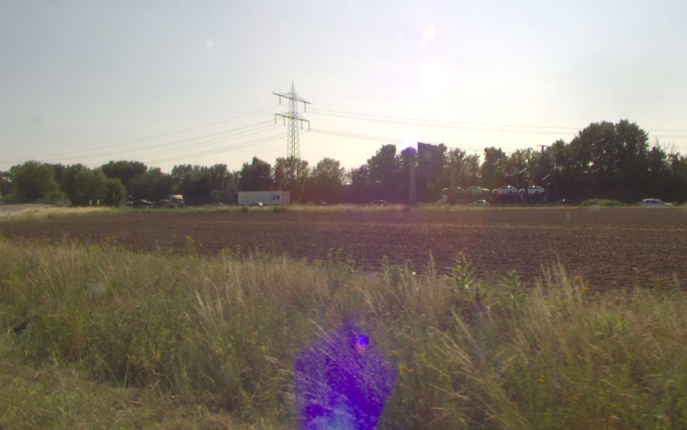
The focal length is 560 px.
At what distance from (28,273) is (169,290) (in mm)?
4079

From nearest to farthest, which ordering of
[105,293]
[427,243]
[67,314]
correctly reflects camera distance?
[67,314] < [105,293] < [427,243]

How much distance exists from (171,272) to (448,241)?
917cm

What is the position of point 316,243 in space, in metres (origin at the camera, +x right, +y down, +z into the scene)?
(-0.74, 0.77, 16.23)

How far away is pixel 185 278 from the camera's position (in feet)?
26.7

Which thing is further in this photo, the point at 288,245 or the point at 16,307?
the point at 288,245

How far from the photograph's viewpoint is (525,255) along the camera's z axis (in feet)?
40.1

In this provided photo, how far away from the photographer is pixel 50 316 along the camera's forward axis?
7064mm

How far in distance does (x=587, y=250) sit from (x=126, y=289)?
1007cm

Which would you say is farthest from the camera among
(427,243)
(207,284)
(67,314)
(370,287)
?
(427,243)

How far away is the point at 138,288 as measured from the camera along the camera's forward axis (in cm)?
816

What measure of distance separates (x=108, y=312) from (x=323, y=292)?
9.50 ft

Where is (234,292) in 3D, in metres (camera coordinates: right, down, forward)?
(-1.25, 0.87, 6.64)

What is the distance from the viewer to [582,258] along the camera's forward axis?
1139 cm

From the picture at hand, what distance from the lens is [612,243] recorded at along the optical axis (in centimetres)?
1469

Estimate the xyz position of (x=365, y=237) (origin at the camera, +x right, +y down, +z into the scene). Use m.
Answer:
(0.76, 0.69, 18.32)

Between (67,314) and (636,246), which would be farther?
(636,246)

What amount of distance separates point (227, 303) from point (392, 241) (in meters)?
9.91

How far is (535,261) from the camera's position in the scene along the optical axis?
11108 mm

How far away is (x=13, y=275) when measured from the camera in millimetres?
9880

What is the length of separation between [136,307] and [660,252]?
10800mm

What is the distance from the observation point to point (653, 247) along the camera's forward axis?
43.6 feet

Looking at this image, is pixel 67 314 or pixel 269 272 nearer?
pixel 67 314
